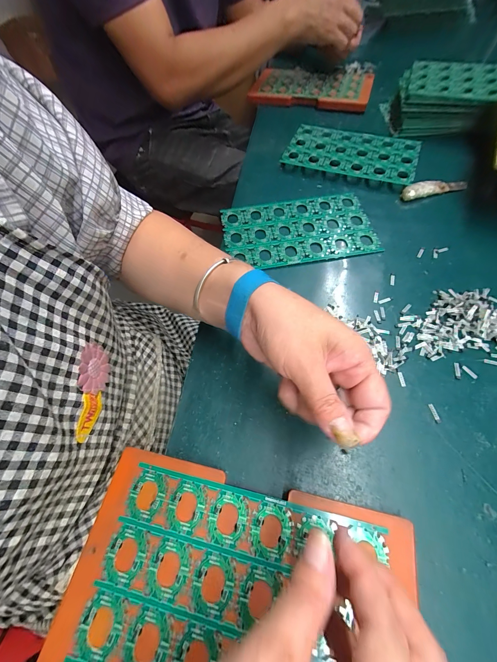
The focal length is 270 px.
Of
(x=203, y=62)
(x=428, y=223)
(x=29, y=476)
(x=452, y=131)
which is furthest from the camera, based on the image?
(x=203, y=62)

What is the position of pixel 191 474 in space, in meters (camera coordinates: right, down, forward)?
(-0.048, 0.121, 0.225)

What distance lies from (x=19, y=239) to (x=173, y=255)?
4.68 inches

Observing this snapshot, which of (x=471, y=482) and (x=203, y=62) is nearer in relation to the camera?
(x=471, y=482)

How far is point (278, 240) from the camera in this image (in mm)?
370

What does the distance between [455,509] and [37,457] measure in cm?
30.5

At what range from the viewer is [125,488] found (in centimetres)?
22.3

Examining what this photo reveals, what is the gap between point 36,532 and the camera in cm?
18.0

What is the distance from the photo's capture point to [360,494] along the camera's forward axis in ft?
0.74

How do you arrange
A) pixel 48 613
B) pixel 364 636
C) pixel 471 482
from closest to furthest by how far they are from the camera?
pixel 364 636 < pixel 471 482 < pixel 48 613

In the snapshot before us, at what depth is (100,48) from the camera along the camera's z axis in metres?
0.51

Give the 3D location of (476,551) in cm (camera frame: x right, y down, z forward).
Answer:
(17.2, 16.7, 20.3)

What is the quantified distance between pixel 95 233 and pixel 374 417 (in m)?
0.26

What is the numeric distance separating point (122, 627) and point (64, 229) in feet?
0.89

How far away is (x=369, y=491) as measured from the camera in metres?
0.23

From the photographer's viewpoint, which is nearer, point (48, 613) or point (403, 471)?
point (403, 471)

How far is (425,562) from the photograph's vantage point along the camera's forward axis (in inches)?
7.95

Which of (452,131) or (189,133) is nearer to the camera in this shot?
(452,131)

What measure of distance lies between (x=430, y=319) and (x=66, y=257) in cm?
35.1

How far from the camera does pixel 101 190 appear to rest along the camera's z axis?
22.5 cm

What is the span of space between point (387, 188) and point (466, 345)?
0.28m

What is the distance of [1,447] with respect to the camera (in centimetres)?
14.4

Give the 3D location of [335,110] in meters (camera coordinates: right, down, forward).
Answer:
(0.184, -0.463, 0.564)
